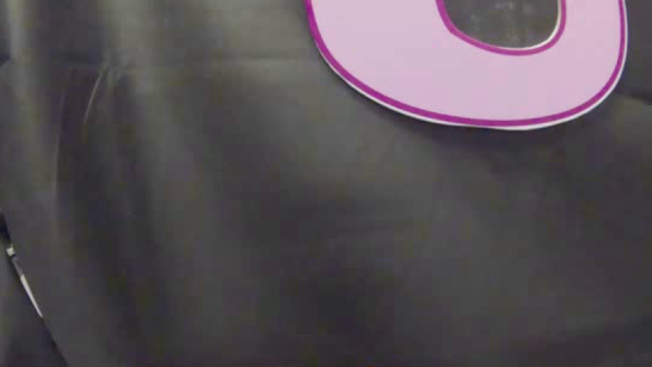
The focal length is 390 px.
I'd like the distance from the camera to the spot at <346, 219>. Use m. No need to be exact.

0.29 metres.

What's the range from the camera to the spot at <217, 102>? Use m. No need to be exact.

0.26 metres.

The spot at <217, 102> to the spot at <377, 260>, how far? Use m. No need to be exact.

0.18 metres.

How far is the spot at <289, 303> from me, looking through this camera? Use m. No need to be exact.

0.30 metres.

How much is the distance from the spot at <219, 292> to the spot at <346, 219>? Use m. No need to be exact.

0.12 metres.

